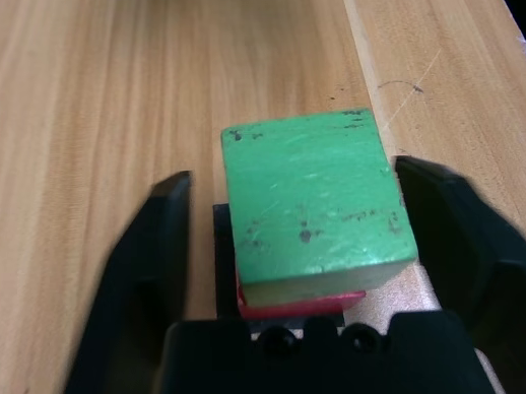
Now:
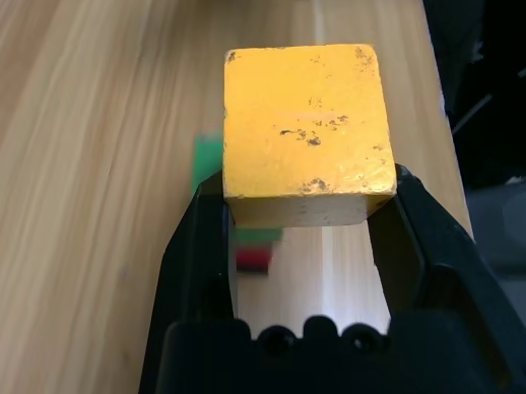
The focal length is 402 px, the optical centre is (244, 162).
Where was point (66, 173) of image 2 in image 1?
[27, 206]
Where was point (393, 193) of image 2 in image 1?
on the gripper
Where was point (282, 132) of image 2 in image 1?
moved
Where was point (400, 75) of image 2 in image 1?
[461, 17]
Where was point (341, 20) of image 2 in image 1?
out of view
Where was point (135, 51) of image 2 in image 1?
[105, 31]
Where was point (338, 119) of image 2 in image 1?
moved
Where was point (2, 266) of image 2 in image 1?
out of view
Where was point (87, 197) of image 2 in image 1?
[61, 237]
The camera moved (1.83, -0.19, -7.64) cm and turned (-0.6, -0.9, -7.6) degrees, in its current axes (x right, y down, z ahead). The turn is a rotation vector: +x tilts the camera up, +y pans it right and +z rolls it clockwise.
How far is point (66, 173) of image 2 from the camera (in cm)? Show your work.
In image 1: (27, 206)
Lens distortion: small
Without the rotation = (27, 206) rotated by (0.6, 0.9, 7.6) degrees = (32, 173)
Disparity in x = 32 - 66 = -34 px
Pixels from centre = 32 - 244 = -212 px
Depth = (focal length * move right - pixels from centre * move ahead) / disparity = (402 * 1.83 - (-212) * (-7.64)) / (-34) = (735.66 - 1619.68) / (-34) = -884.02 / (-34) = 26.0 cm
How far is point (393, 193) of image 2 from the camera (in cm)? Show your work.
In image 1: it moves with the camera, so can't triangulate
Depth ~ 9.5 cm
